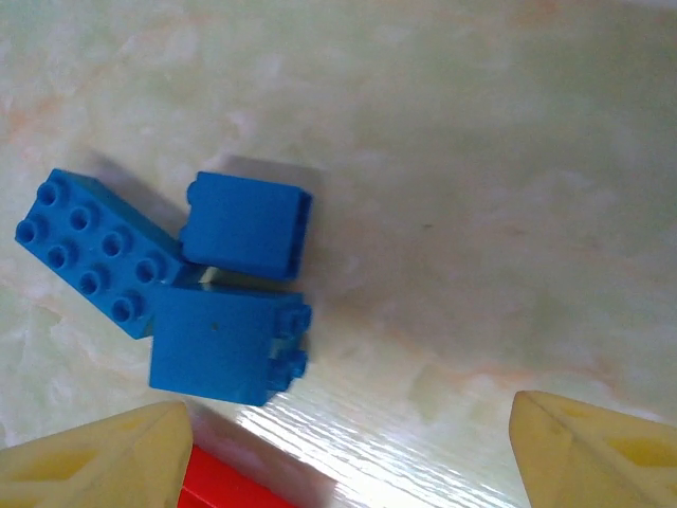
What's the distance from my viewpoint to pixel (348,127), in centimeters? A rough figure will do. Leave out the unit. 15
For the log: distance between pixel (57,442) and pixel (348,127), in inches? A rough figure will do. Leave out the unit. 5
